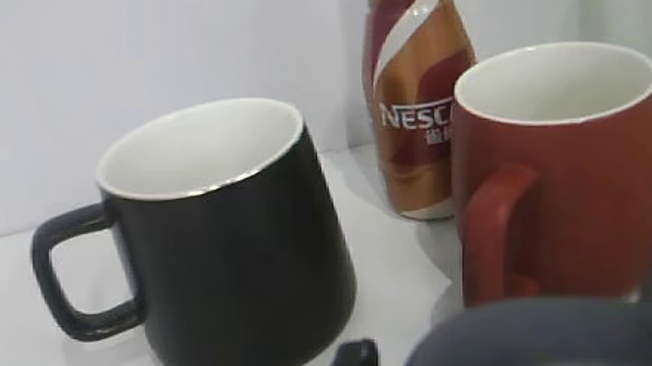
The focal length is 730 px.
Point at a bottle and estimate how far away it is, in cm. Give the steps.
Pixel: (417, 55)
Opposite edges: (365, 46), (468, 42)
Size in pixels = sqrt((468 - 365)^2 + (46 - 42)^2) = 103 px
Actual size: about 4.7 cm
Distance = focal length * actual size / size in pixels = 730 * 4.7 / 103 = 33.3 cm
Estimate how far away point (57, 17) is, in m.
0.374
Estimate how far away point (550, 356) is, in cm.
7.9
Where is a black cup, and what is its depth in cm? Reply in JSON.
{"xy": [220, 211], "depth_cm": 25.0}
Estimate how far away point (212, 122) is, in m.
0.307
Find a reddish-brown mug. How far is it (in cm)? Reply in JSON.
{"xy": [562, 137], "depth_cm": 24.9}
